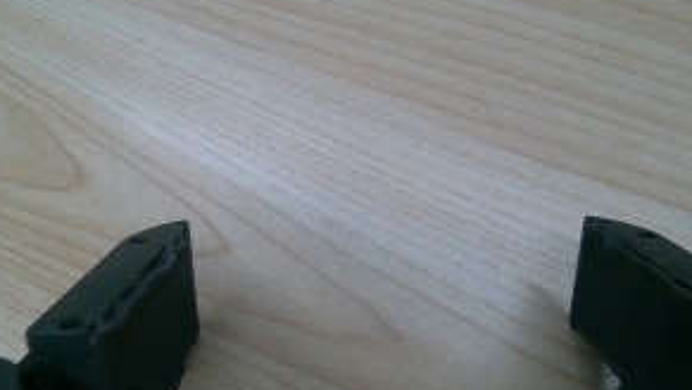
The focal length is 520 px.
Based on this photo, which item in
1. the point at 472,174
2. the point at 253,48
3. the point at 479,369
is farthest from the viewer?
the point at 253,48

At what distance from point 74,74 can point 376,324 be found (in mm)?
103

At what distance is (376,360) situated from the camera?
0.099 m

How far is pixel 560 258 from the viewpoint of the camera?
0.363ft

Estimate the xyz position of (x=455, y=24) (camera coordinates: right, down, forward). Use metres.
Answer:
(0.031, -0.048, 0.148)

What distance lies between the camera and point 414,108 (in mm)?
132

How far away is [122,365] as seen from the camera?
6.2 cm

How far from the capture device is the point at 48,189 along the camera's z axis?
119mm

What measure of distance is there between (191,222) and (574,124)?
0.095 metres

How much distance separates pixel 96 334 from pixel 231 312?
0.047 m

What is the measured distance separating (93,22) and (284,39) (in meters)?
0.055

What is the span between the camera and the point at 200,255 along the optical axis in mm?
110

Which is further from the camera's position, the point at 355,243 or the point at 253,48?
the point at 253,48

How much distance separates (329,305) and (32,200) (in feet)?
0.238

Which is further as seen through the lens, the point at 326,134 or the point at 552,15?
the point at 552,15

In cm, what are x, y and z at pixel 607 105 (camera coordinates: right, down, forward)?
(6.7, -2.3, 13.3)

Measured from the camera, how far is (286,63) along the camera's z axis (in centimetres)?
14.0

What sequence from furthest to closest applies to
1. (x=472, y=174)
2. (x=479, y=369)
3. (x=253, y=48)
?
(x=253, y=48) > (x=472, y=174) > (x=479, y=369)

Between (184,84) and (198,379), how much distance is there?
0.076 metres

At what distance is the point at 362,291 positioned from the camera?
0.106 meters

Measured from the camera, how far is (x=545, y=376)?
9.7cm

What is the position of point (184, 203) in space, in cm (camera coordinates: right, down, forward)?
(-3.7, 0.2, 11.7)

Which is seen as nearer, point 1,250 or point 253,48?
point 1,250
